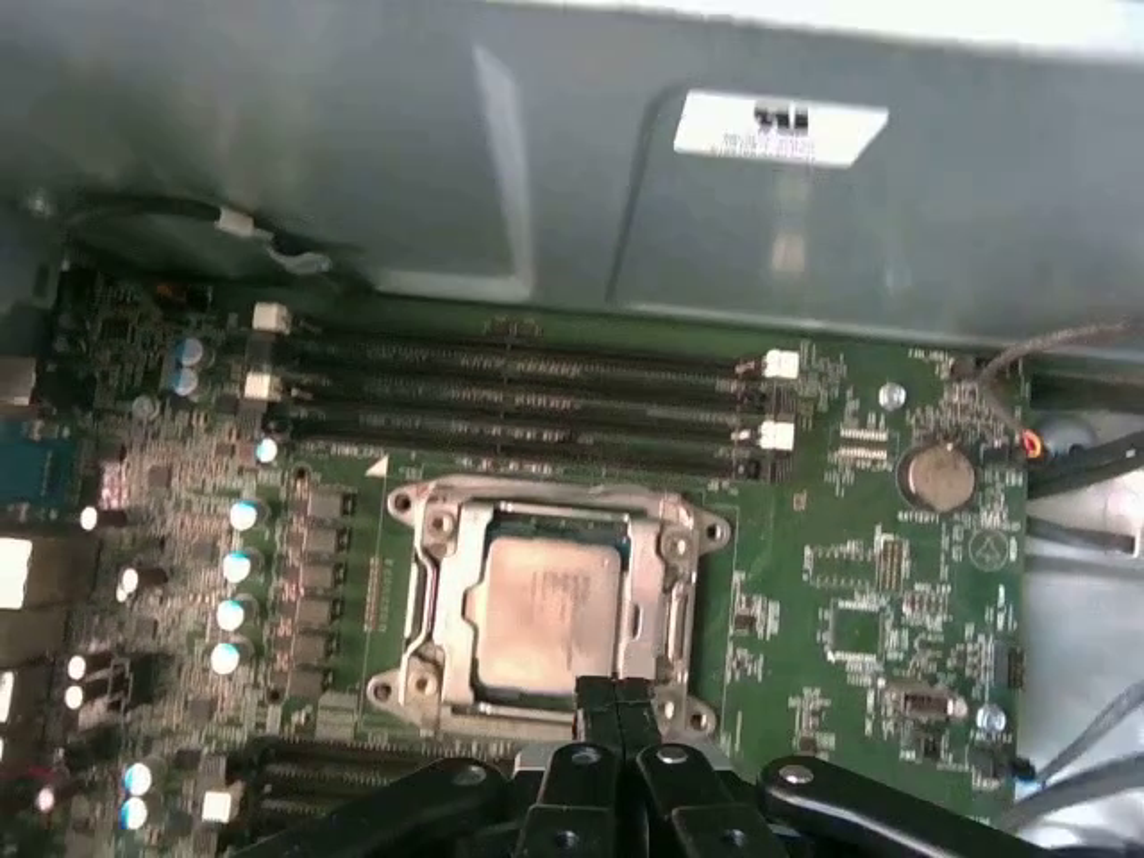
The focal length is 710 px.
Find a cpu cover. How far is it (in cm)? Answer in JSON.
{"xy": [451, 608], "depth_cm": 20.4}
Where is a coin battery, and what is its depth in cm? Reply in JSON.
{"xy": [933, 476], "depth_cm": 21.1}
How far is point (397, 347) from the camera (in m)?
0.22
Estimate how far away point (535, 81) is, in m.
0.10
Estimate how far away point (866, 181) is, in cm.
12.4
